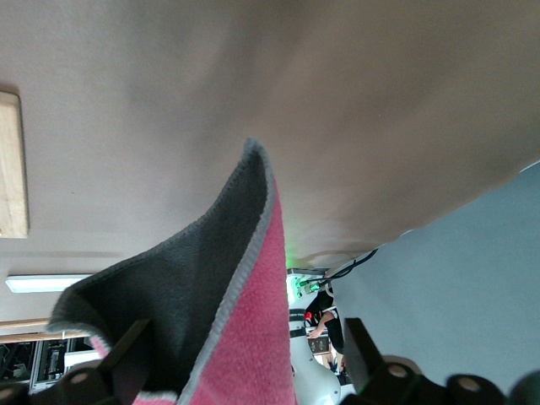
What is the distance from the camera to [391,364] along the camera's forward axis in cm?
10.9

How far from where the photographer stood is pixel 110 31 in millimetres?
277

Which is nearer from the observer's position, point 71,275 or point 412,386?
point 412,386

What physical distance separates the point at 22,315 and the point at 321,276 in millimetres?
969

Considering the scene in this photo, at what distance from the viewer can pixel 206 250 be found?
18.3 cm

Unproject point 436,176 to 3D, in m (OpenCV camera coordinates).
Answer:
(0.315, -0.052, 0.623)

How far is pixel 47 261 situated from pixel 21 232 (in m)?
0.18

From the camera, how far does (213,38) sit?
0.30m

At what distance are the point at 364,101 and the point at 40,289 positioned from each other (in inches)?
34.73

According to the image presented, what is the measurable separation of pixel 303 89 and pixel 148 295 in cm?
28.2

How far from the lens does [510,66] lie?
0.39 meters

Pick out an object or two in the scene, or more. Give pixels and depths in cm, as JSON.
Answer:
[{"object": "cloth", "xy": [254, 355], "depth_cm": 15.4}]

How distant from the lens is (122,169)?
1.460 ft

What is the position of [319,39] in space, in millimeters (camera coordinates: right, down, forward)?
(46, -160, 315)

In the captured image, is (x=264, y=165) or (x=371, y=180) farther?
(x=371, y=180)

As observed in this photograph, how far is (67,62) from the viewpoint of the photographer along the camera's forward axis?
0.972 ft

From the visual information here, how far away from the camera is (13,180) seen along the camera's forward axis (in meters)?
0.41

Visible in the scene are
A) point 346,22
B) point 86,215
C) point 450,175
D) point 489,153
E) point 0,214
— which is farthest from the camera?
point 450,175
